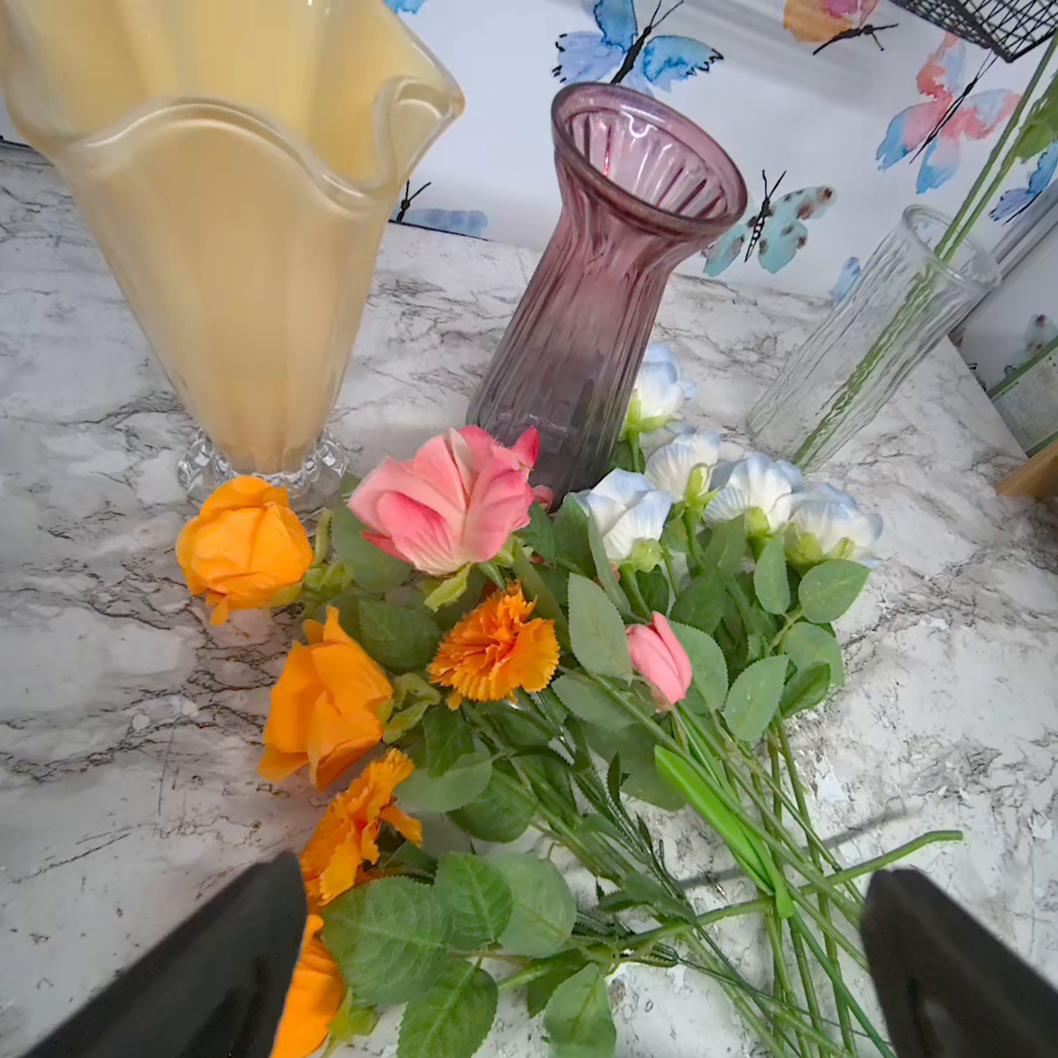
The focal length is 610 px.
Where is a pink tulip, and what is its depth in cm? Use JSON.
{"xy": [443, 505], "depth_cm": 26.7}
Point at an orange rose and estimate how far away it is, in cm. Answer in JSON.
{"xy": [245, 553], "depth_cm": 29.3}
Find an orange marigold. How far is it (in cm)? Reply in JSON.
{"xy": [497, 655], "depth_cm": 27.0}
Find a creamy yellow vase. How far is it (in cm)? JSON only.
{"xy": [233, 125], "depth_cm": 16.7}
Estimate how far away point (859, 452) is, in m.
0.594
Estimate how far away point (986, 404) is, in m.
0.735
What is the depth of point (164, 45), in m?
0.226
